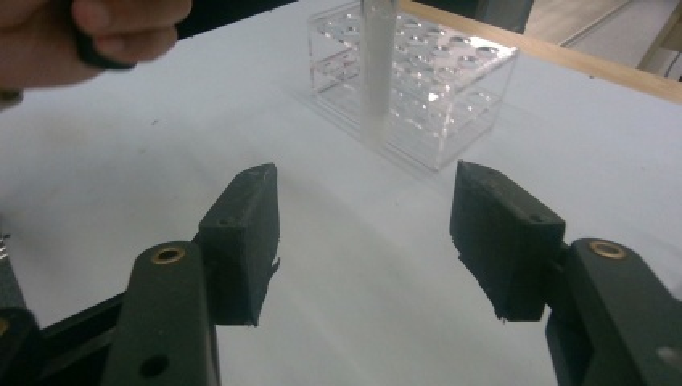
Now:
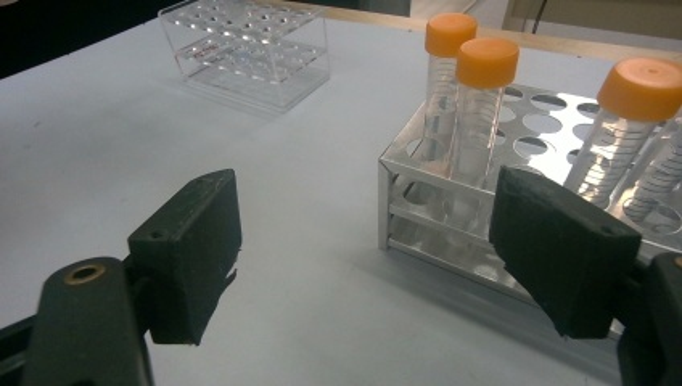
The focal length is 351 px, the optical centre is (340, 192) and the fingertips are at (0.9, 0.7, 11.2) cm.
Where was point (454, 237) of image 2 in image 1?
out of view
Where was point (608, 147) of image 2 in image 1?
out of view
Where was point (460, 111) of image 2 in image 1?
out of view
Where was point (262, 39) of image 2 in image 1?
[442, 82]
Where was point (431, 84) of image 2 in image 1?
out of view
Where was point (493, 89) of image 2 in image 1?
out of view
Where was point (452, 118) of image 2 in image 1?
out of view
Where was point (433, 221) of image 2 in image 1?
out of view
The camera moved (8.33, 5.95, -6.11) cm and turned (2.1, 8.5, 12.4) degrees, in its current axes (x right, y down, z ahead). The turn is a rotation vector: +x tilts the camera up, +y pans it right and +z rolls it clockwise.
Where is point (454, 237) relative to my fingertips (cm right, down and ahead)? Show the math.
Match in image 1: out of view, so can't triangulate
Estimated depth ≈ 18.1 cm
Right of the camera = (x - centre x) · depth / focal length = (454 - 340) · 18.1 / 351 = 5.9 cm
Down from the camera = (y - centre y) · depth / focal length = (237 - 192) · 18.1 / 351 = 2.3 cm
Offset = (right, down, depth) - fingertips = (5.9, 2.3, 18.1) - (0.9, 0.7, 11.2) = (5.0, 1.6, 6.9) cm
Would closing now pinch that exact spot? no
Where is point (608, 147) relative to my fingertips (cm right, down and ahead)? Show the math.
Match in image 1: out of view, so can't triangulate
Estimated depth ≈ 12.0 cm
Right of the camera ≈ 9.3 cm
Down from the camera ≈ -1.6 cm
Offset = (right, down, depth) - fingertips = (9.3, -1.6, 12.0) - (0.9, 0.7, 11.2) = (8.4, -2.3, 0.8) cm
Would closing now pinch that exact spot? no
